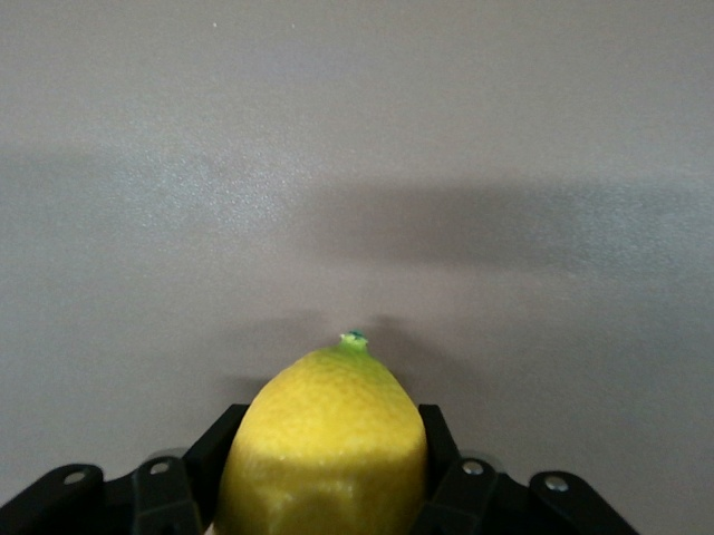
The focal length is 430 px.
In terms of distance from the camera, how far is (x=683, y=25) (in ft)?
0.484

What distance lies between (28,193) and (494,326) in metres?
0.188

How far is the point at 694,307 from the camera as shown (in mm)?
161

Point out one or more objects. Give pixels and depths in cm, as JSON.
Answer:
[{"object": "lemon", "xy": [324, 446], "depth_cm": 11.6}]

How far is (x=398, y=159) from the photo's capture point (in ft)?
0.520

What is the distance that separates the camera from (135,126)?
0.529 ft

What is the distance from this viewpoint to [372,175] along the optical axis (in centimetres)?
16.0

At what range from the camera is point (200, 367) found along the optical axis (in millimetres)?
173

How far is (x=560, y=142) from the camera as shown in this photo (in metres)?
0.155

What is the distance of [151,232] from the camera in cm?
16.7

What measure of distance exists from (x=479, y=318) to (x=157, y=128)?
0.141 metres

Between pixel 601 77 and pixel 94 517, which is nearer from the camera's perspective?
pixel 94 517

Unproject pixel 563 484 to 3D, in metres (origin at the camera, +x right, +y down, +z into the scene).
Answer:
(0.049, 0.051, 0.103)

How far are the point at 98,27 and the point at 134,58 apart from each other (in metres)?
0.017

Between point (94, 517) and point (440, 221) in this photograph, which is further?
point (440, 221)

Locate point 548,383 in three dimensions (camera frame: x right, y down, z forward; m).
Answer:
(0.073, 0.044, 0.168)

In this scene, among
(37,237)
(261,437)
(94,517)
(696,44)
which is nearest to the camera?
(94,517)

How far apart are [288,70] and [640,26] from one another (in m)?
0.124
